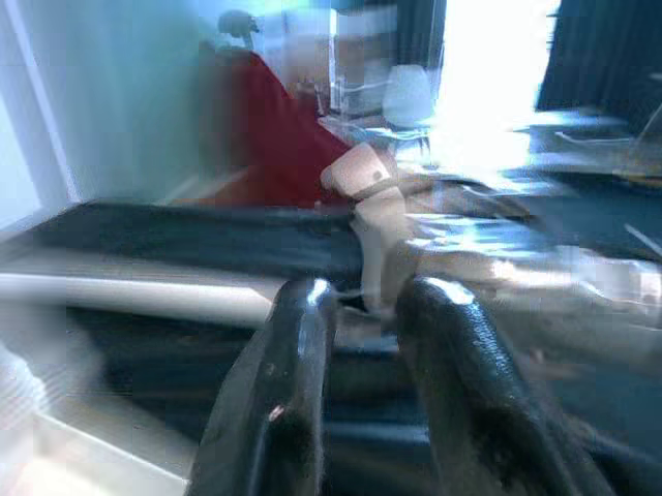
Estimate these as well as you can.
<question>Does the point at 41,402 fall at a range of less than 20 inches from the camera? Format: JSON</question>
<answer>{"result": true}</answer>
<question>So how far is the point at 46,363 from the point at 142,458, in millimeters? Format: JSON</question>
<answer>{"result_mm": 128}</answer>
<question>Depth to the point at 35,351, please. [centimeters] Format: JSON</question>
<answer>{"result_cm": 32}</answer>
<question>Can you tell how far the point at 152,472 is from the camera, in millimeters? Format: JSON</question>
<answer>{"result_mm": 239}</answer>
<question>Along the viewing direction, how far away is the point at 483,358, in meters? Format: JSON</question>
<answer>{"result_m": 0.07}</answer>
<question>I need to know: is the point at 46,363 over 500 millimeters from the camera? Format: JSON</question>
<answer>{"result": false}</answer>
